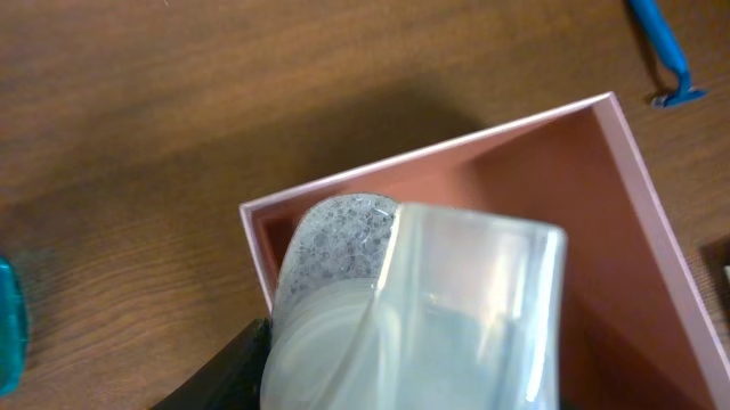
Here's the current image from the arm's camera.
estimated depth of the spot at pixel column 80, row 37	249 millimeters
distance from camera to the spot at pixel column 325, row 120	262 millimeters
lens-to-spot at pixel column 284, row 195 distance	163 millimeters
